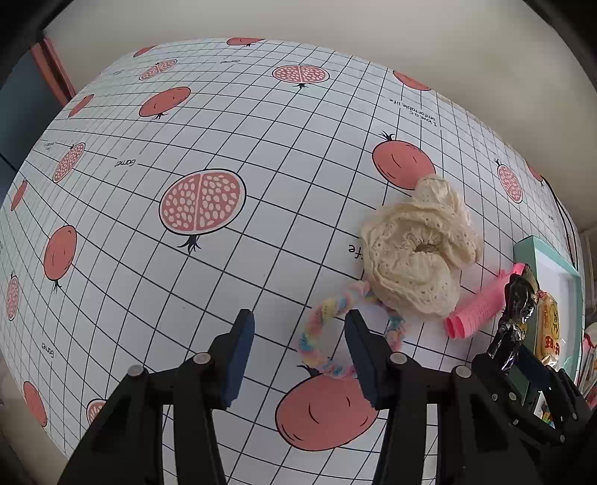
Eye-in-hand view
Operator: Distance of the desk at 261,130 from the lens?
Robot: 19 cm
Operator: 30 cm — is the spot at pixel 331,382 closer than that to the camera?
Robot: Yes
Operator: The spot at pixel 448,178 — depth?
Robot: 19 cm
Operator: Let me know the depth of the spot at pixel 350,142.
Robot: 19 cm
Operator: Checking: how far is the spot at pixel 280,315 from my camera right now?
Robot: 14 cm
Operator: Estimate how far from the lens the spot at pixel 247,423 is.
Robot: 12 cm
